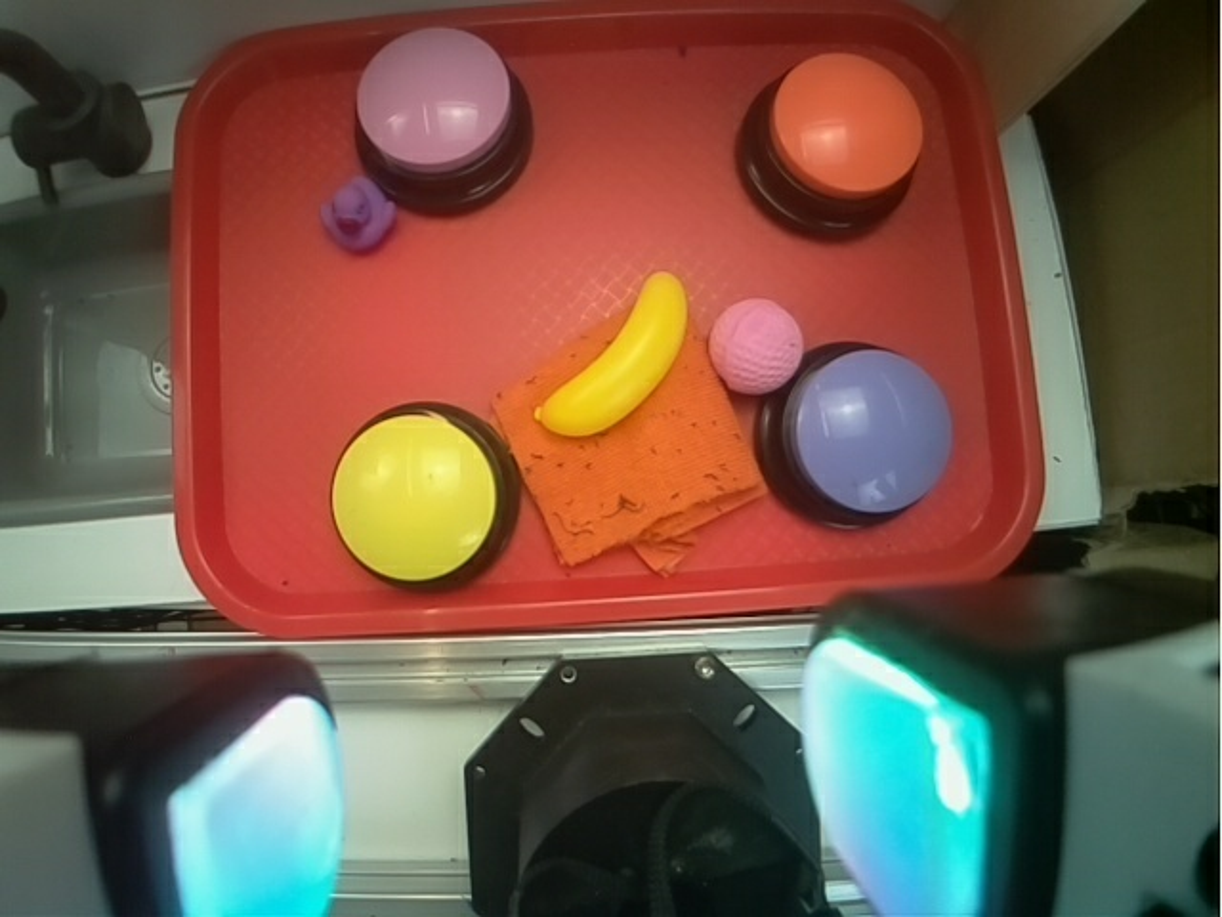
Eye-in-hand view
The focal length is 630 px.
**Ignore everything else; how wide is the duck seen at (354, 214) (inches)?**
1.3 inches.

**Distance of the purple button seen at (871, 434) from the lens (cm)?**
26.9 centimeters.

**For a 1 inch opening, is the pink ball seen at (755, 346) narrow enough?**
Nope.

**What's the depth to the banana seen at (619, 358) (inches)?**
10.7 inches.

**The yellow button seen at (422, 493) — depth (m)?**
0.261 meters.

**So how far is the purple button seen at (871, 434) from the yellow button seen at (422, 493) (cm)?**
19.2 centimeters.

